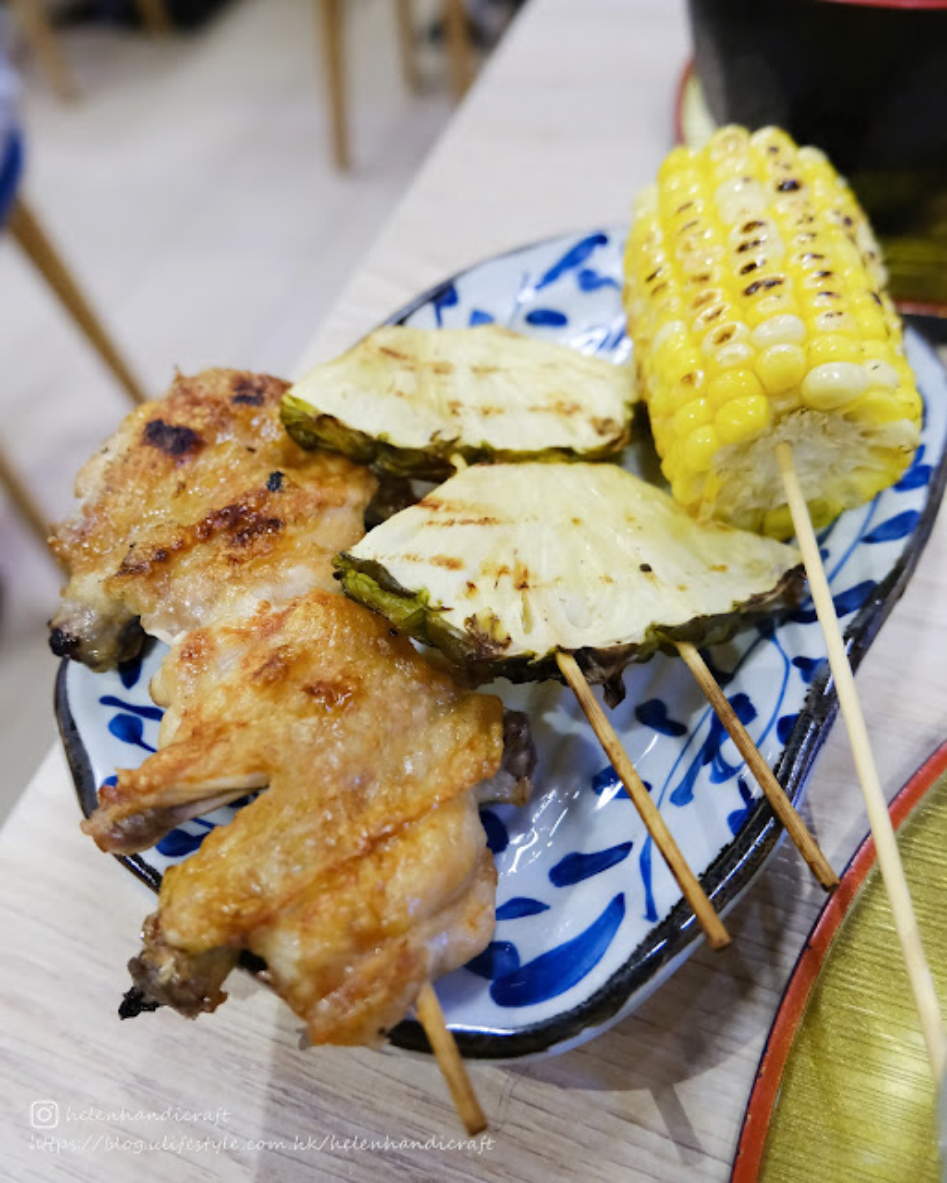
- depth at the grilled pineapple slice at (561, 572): 266 mm
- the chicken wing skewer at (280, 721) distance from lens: 246 mm
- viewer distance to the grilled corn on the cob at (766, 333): 271 mm
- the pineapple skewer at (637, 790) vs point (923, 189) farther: Point (923, 189)
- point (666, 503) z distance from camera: 291 mm
